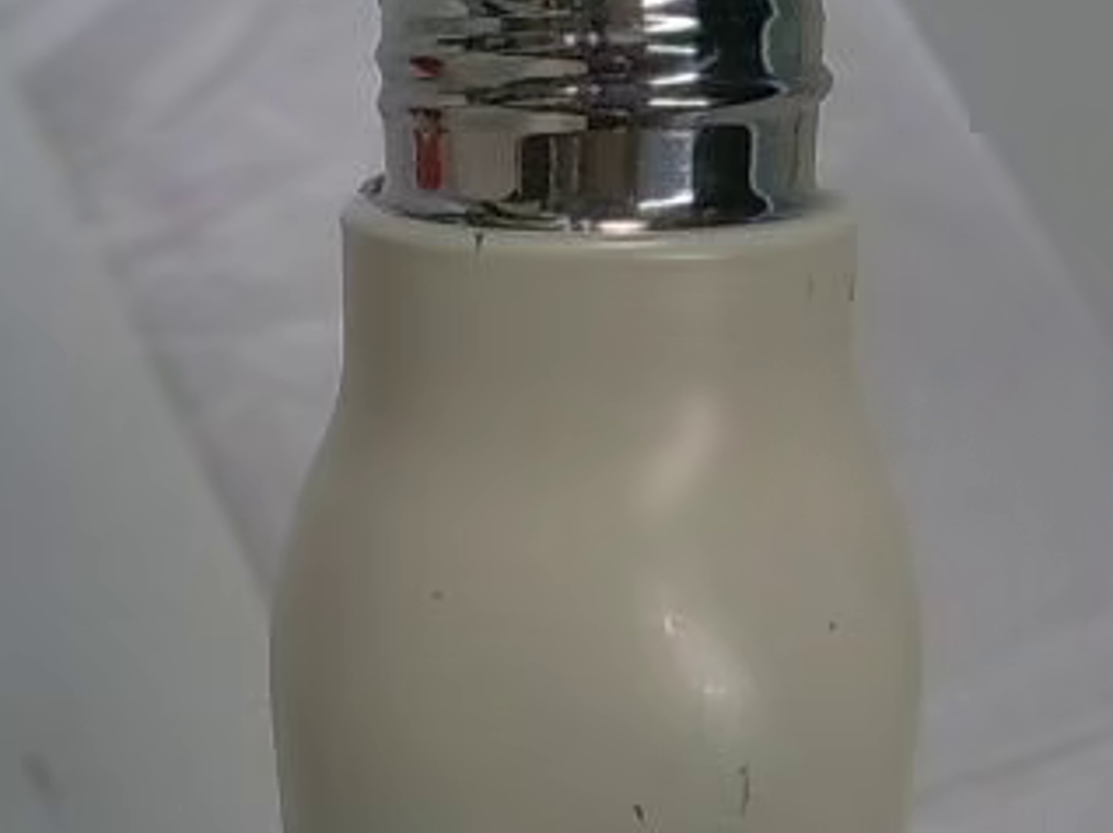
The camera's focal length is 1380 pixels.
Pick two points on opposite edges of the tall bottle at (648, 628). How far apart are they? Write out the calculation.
Physical size ~ 6.0 cm
Endpoints: (274, 628), (915, 628)
Size in pixels = 915 - 274 = 641 px
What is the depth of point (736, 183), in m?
0.114
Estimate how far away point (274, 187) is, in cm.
55.5
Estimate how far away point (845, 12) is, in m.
0.505
